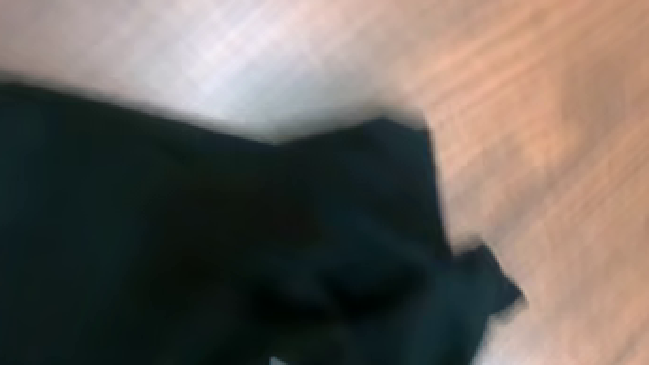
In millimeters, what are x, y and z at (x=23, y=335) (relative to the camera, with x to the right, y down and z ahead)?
(-106, 55, 236)

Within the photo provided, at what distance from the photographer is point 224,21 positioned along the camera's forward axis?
0.24 metres

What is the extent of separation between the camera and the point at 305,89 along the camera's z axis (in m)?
0.24

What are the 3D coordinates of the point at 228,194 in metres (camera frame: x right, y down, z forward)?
(-0.035, 0.005, 0.238)

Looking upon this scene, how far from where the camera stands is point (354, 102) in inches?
9.61

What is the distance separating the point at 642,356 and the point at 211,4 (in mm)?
237

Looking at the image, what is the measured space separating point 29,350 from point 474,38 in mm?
205

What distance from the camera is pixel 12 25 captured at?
236 mm

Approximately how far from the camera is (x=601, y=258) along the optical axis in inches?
10.01

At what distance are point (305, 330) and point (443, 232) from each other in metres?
0.07

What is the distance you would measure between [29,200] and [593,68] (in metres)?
0.23

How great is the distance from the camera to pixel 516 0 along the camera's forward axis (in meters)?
0.25

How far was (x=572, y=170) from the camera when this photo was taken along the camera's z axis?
0.824 feet

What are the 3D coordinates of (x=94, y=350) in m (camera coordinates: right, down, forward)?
(-0.082, 0.062, 0.236)

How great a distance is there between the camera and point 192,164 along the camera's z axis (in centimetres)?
23.9

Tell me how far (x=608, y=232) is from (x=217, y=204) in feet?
0.54

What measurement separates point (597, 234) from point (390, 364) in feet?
0.35

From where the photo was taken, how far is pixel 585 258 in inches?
9.99
